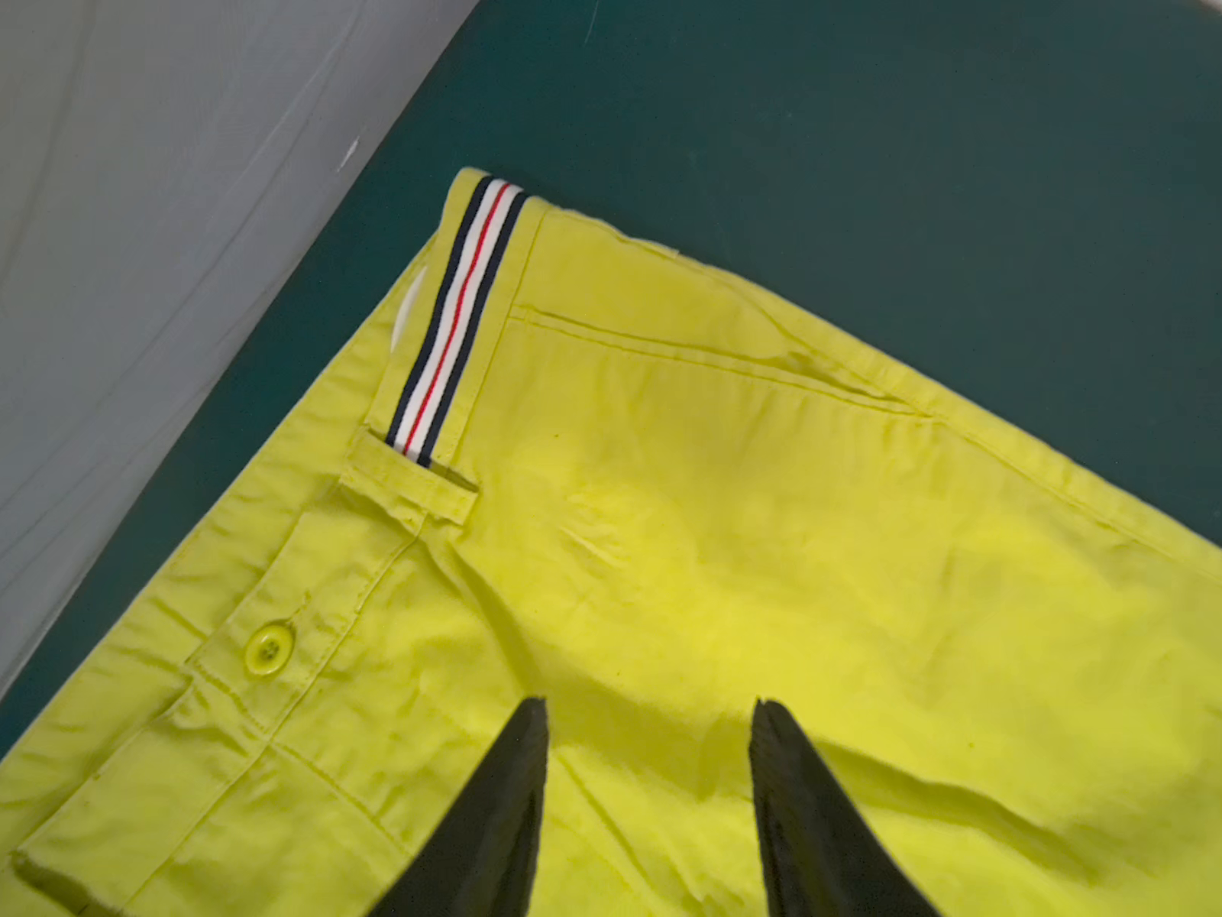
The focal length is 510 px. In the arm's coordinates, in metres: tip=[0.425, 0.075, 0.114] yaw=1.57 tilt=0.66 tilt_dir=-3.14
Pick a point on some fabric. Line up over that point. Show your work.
Fabric: pixel (676, 510)
Going straight down, the gripper lands at: (651, 645)
Error right in the picture ~ 0.010 m
Error up in the picture ~ 0.046 m
Picture right, in the arm's axes = (cos(yaw), sin(yaw)) = (cos(1.57), sin(1.57)) = (0.001, 1.000)
Picture up, in the arm's axes = (-sin(yaw), cos(yaw)) = (-1.000, 0.001)
Move = error right * picture right + error up * picture up = 0.010 * (0.001, 1.000) + 0.046 * (-1.000, 0.001) = (-0.046, 0.010) m
New position = tip + move = (0.425, 0.075) + (-0.046, 0.010) = (0.379, 0.085) m
Distance to move = sqrt((-0.046)**2 + 0.010**2) = 0.047 m
Already lined up (within 0.02 m)? 0.047 >= 0.02, so no
